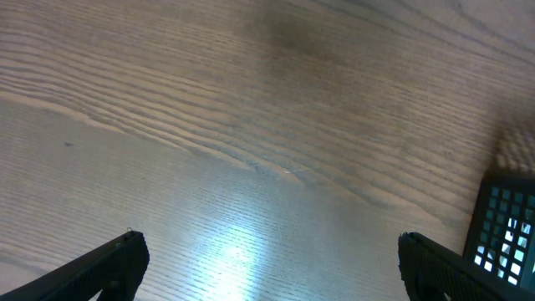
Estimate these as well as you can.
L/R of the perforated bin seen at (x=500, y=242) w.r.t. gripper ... right
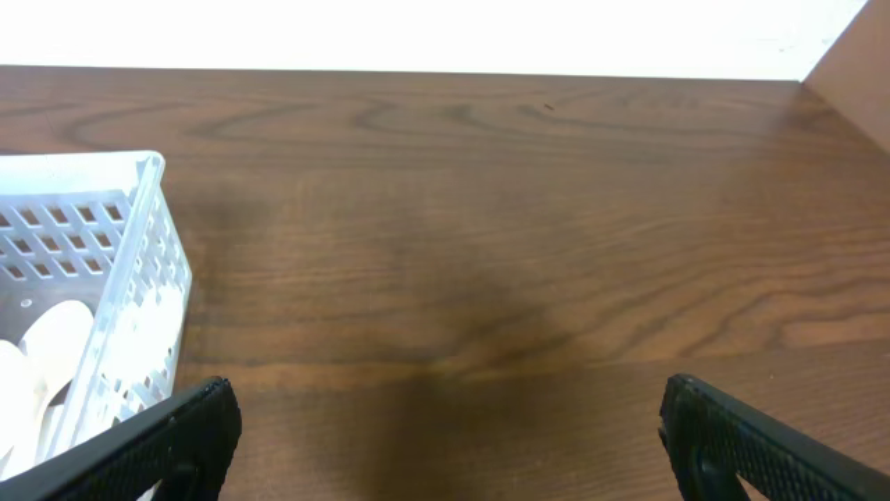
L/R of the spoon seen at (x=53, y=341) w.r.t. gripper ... left
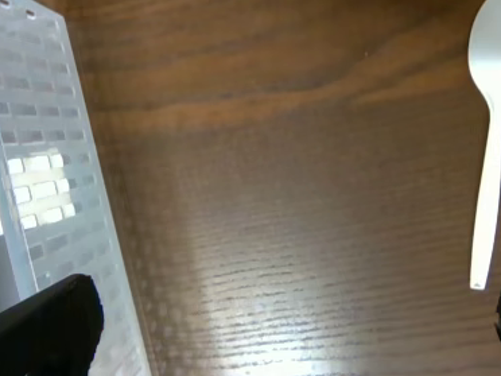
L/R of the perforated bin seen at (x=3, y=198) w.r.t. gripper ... left
